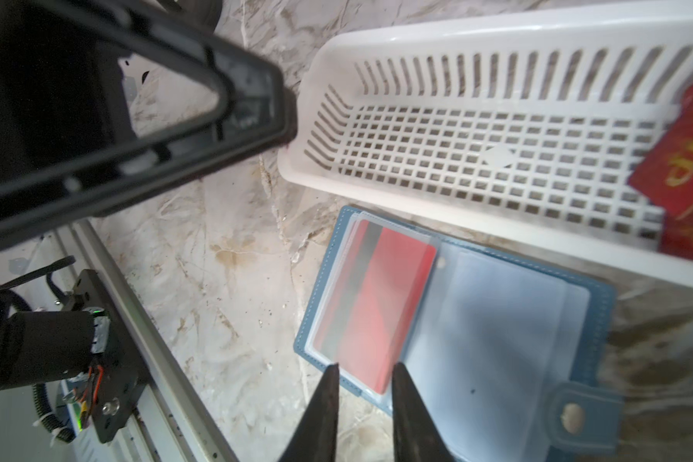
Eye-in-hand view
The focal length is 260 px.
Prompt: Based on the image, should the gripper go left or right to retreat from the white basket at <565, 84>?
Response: Left

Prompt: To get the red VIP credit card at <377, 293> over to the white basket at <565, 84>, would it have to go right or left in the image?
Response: Right

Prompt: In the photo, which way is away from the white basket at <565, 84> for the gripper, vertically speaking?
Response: Down

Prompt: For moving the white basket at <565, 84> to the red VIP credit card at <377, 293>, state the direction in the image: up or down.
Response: Down

